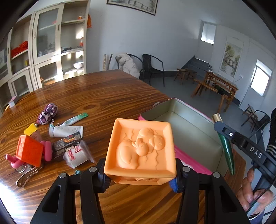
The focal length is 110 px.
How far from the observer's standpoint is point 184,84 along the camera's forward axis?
290.8cm

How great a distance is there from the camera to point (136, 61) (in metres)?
2.16

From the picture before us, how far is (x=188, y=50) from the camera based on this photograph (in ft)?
9.90

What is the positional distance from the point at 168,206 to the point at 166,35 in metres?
3.26

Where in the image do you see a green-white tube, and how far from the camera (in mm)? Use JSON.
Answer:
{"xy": [76, 119], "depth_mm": 279}

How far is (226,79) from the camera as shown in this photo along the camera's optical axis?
212.3 cm

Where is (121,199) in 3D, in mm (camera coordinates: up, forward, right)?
(-142, 153, -32)

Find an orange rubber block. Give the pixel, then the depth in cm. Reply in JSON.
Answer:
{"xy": [140, 148], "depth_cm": 8.1}

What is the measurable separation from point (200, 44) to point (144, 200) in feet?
16.65

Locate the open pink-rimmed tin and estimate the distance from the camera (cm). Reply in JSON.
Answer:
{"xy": [193, 138], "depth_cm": 29.1}

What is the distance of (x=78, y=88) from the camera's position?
45.3 cm

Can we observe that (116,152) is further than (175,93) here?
No

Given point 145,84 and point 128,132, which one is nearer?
point 128,132

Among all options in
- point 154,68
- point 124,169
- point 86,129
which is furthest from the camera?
point 154,68

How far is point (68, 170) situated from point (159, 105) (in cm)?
29.2

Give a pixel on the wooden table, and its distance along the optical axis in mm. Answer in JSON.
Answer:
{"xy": [104, 90], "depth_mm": 458}

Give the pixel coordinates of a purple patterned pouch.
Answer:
(47, 114)

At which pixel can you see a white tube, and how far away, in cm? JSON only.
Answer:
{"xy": [65, 131], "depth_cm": 22.8}

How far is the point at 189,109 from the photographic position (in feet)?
1.07

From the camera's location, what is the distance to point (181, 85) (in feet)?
9.14

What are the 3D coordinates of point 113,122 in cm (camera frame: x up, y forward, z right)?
(-0.3, 30.3, -7.7)

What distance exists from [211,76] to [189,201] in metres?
3.00

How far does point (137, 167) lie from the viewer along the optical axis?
72mm
